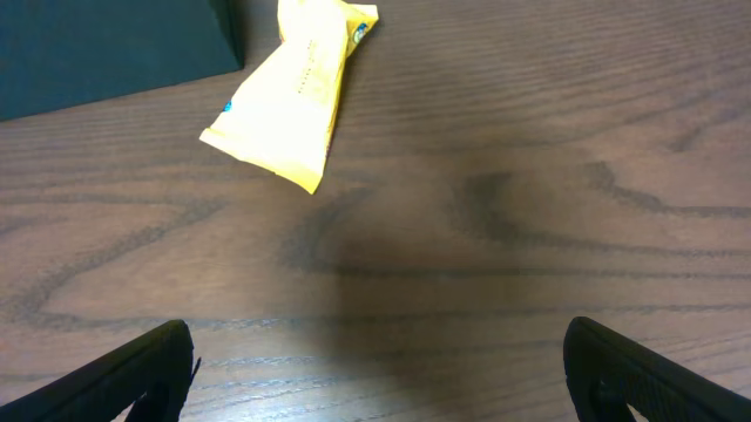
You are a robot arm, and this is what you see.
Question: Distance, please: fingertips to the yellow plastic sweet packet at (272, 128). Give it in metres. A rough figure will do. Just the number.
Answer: 0.14

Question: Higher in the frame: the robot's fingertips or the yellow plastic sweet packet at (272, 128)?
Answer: the yellow plastic sweet packet at (272, 128)

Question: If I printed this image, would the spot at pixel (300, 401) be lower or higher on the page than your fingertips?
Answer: lower

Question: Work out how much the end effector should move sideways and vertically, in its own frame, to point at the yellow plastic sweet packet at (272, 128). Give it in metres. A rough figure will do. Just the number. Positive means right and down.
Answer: -0.05, -0.03

